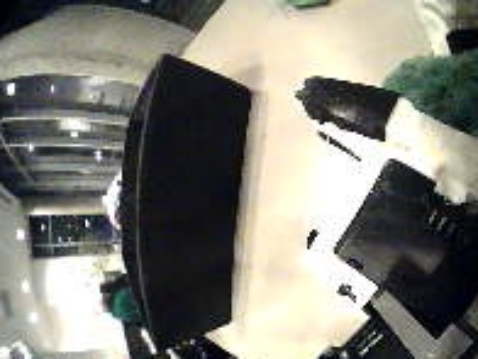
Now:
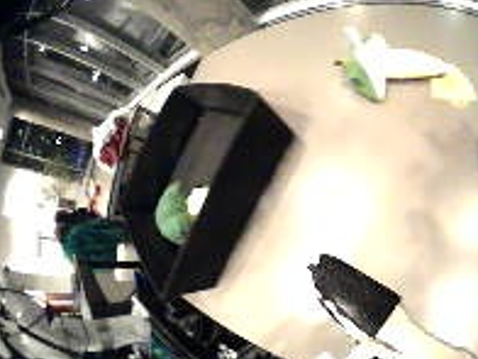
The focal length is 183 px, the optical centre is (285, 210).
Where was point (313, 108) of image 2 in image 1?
[263, 52]
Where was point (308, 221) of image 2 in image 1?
[306, 186]
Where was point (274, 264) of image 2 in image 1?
[283, 273]
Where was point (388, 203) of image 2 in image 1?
hidden
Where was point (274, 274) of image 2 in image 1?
[287, 288]
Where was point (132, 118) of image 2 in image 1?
hidden
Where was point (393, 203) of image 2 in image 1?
hidden
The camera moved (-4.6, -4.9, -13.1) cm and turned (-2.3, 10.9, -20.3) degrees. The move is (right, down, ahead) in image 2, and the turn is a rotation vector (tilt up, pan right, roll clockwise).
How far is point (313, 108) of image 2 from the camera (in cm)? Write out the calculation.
Match in image 1: (263, 52)
Lens distortion: too large to triangulate
Estimated depth ~ 35.4 cm
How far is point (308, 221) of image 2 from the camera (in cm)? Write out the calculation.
Match in image 1: (306, 186)
Lens distortion: small
Corrected for the turn = (306, 186) rotated by (2.3, -10.9, 20.3) degrees = (280, 182)
Disparity in y = 182 - 221 = -39 px
Pixels from centre = 182 - 210 = -28 px
Depth = (focal length * move down - pixels from centre * move ahead) / disparity = (183 * (-4.9) - (-28) * (-13.1)) / (-39) = (-896.7 - 366.8) / (-39) = -1263.5 / (-39) = 32.4 cm
